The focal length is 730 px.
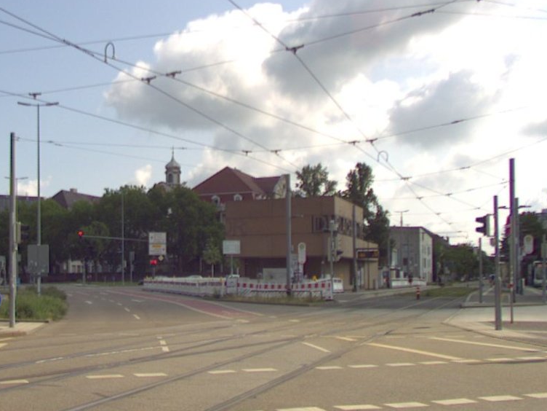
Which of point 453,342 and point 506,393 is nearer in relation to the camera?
point 506,393

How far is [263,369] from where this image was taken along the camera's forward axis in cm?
1238

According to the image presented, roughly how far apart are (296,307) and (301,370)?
27.2 meters

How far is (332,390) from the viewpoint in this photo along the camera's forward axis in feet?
32.6

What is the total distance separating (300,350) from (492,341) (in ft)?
19.3

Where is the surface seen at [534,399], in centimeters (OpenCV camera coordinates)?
(317, 237, 983)

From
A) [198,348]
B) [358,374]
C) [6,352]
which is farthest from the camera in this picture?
[198,348]

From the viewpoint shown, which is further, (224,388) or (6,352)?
(6,352)

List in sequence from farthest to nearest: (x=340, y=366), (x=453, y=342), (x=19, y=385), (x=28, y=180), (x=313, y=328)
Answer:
(x=28, y=180) → (x=313, y=328) → (x=453, y=342) → (x=340, y=366) → (x=19, y=385)

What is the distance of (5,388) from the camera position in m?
9.25

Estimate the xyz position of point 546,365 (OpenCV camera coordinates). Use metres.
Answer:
(4.69, 2.78, 14.02)

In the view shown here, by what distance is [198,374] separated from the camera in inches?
438

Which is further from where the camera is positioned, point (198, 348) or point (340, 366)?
point (198, 348)

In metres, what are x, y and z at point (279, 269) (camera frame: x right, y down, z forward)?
(0.37, 5.41, 63.94)

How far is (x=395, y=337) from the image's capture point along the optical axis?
20360mm

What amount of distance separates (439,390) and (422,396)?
0.53 m

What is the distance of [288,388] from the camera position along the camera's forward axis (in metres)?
9.88

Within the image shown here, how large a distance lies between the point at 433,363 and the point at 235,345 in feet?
15.8

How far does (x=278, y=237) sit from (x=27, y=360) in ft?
157

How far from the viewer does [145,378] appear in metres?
10.9

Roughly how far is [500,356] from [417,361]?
2.00 m

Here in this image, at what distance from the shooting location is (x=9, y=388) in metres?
9.19

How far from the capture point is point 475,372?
12.6 metres
